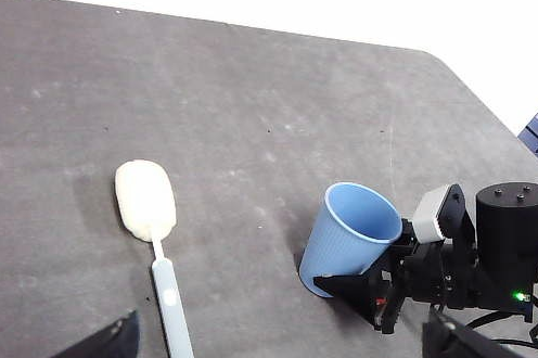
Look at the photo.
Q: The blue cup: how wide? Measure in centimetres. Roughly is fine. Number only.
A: 7
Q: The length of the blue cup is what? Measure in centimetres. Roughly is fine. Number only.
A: 12
